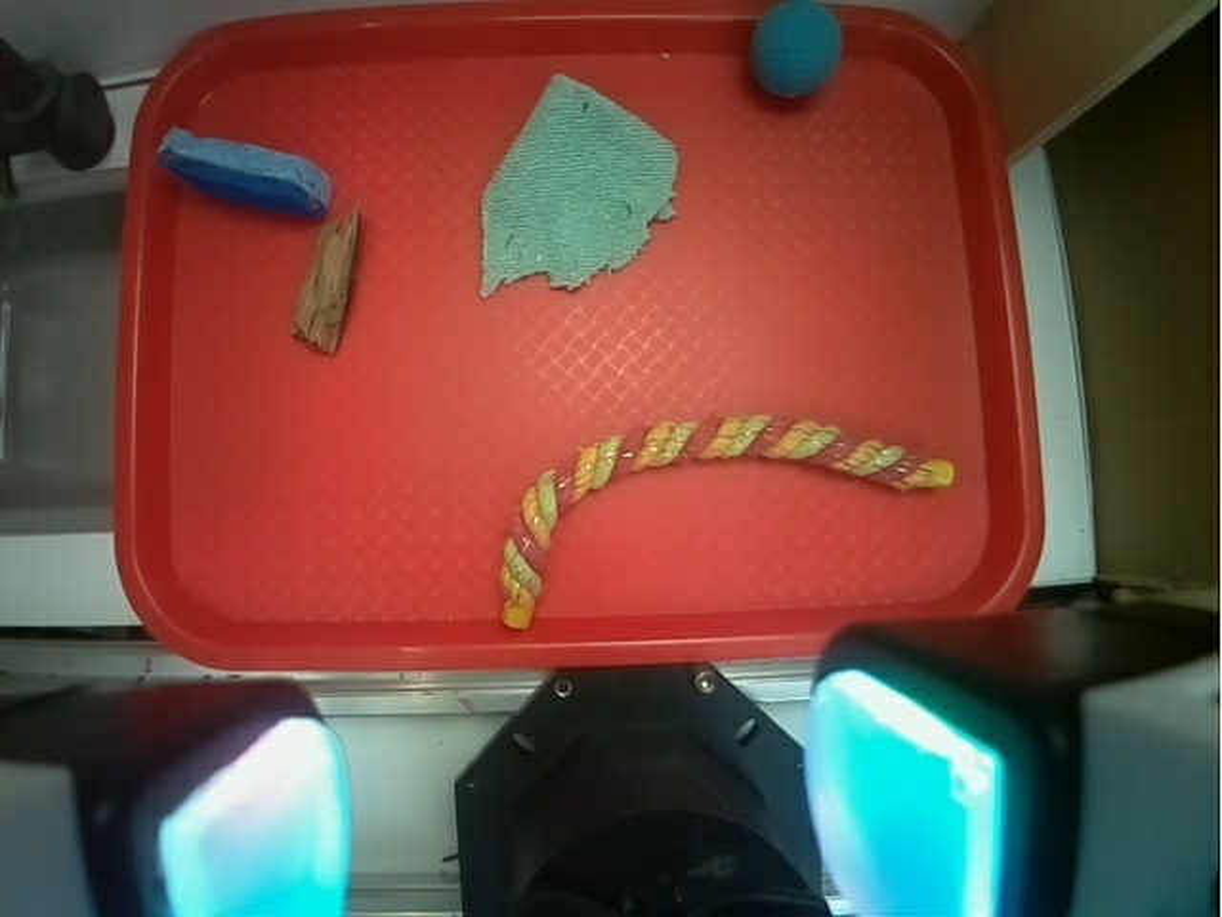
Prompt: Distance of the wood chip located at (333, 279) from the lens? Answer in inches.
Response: ~10.7 inches

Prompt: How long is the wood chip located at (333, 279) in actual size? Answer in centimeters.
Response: ~5.9 centimeters

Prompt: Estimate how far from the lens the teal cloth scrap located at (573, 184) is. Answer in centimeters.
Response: ~27.8 centimeters

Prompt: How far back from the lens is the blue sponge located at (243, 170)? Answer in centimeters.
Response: ~26.0 centimeters

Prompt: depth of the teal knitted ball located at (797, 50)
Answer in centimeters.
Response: ~26.4 centimeters

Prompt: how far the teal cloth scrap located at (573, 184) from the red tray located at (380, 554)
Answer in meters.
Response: ~0.184 meters

